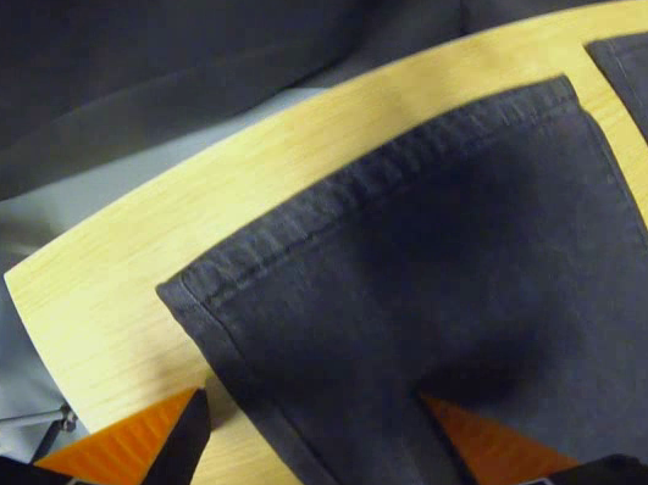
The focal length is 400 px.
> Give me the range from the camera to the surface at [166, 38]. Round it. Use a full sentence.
Relative to the camera, the surface at [166, 38] sits at a depth of 53 centimetres.
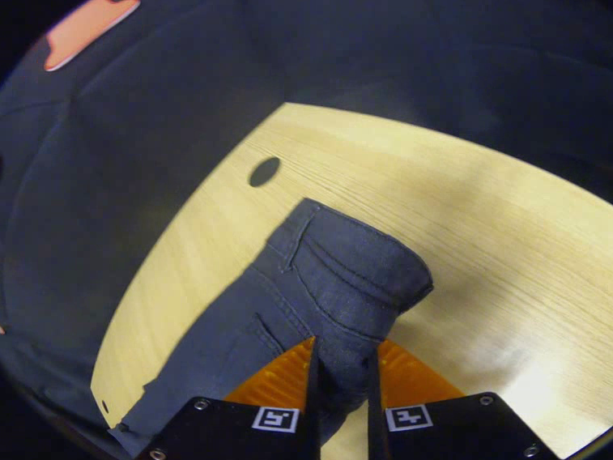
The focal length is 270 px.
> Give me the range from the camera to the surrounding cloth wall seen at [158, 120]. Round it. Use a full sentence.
Relative to the camera, the surrounding cloth wall seen at [158, 120] sits at a depth of 32 centimetres.
